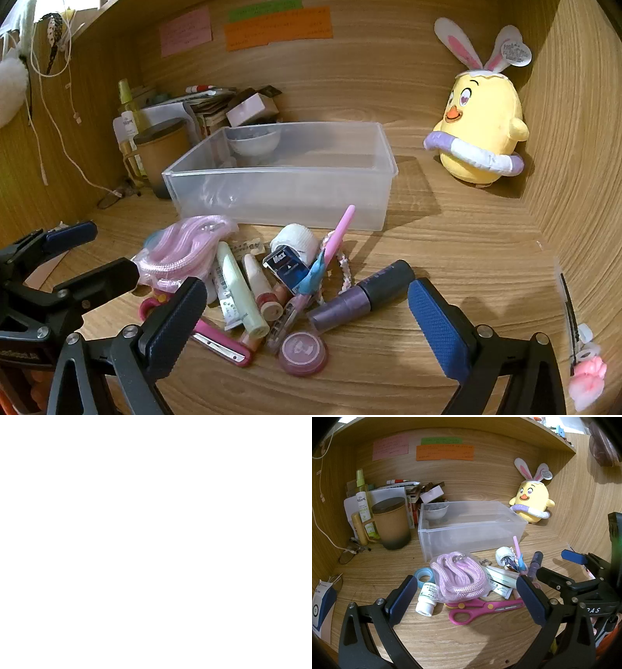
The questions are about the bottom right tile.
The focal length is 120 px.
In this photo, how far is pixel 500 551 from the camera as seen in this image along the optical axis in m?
0.239

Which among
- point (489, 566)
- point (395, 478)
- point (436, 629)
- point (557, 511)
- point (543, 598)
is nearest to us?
point (543, 598)

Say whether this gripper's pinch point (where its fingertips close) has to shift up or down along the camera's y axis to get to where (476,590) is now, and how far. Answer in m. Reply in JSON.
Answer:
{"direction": "down", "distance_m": 0.031}

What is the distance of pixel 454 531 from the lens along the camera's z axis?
22.5cm

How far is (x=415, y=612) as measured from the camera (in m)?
0.152

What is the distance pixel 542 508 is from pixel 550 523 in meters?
0.106

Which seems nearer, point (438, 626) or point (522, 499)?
point (438, 626)

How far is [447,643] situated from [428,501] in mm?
364

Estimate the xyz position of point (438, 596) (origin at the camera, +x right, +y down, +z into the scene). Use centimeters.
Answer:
(-4.0, 7.6, 15.2)

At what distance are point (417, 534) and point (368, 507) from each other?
0.168 m

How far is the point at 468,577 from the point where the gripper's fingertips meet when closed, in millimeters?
48

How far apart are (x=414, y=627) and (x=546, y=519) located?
1.898 feet

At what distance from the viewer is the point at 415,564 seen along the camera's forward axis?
0.776ft

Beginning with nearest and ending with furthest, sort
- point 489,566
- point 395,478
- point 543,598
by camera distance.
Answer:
point 543,598, point 489,566, point 395,478

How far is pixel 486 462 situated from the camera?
14.96 inches

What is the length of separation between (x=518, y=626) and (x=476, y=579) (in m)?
0.107

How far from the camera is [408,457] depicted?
0.980 ft

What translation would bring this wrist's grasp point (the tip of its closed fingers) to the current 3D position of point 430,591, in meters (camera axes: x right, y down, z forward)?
(-0.054, 0.037, 0.028)

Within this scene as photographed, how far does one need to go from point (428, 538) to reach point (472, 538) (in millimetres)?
91

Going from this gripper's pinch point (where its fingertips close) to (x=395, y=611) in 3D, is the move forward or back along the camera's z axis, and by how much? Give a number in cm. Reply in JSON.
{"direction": "back", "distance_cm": 7.0}

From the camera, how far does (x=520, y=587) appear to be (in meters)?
0.095

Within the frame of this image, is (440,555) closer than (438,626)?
No

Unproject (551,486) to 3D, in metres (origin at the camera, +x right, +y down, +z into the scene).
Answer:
(0.357, -0.239, 0.368)

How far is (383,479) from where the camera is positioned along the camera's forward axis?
1.024 feet

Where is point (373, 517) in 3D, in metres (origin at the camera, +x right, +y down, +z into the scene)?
(-0.217, -0.059, 0.210)

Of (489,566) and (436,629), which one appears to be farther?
(489,566)

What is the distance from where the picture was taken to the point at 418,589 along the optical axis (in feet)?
0.623
